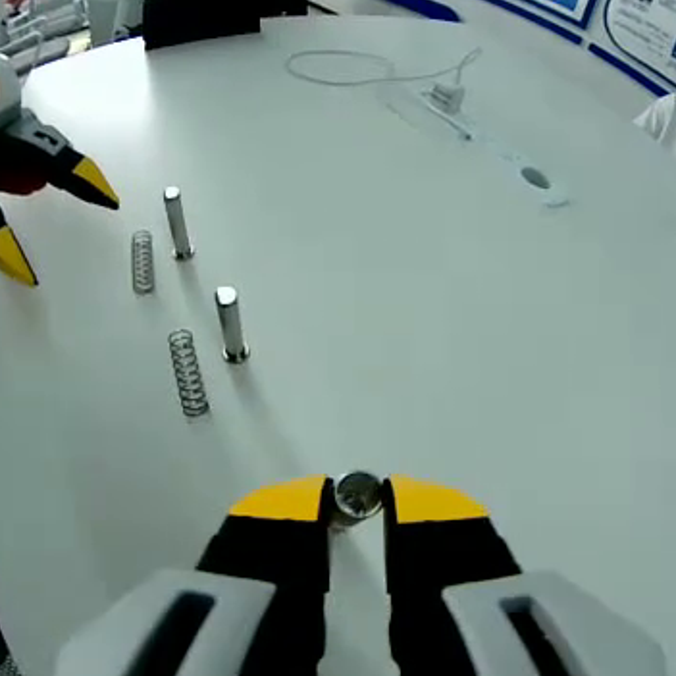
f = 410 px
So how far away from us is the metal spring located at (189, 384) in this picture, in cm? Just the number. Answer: 21.9
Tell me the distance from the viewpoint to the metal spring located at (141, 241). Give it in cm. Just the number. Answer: 27.6
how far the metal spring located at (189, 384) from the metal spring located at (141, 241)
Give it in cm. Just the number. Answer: 12.6
